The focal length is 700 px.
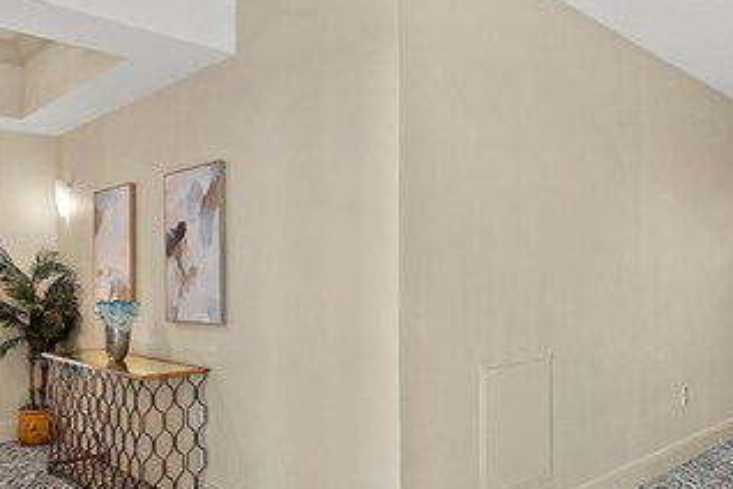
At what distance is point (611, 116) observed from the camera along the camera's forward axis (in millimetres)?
4401

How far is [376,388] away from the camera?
9.73 ft

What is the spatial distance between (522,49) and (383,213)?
1.31 metres

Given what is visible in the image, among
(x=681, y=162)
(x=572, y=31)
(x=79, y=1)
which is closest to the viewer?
(x=79, y=1)

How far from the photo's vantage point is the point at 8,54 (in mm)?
5342

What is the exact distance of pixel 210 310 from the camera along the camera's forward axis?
12.7 feet

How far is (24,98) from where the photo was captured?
5.38 m

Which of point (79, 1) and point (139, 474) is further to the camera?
point (139, 474)

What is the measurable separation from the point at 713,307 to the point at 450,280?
3313 mm

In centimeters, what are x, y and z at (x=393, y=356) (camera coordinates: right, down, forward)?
(10, 47, 290)

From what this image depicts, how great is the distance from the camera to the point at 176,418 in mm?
4128

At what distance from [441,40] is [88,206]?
3406mm

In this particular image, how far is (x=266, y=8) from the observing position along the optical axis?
3.65 m

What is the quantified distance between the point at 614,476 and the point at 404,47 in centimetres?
283

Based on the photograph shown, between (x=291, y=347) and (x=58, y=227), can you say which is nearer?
(x=291, y=347)

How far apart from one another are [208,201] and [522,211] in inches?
67.7

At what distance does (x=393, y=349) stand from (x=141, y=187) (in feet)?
8.40

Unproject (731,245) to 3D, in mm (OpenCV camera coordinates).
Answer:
(2955, 26, 5933)

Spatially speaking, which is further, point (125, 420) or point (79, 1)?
point (125, 420)

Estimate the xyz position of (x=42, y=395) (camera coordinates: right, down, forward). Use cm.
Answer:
(-274, 127, 563)

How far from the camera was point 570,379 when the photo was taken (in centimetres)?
387

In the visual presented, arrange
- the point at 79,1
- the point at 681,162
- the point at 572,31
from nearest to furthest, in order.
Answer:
the point at 79,1 < the point at 572,31 < the point at 681,162

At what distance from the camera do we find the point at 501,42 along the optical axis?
354 cm
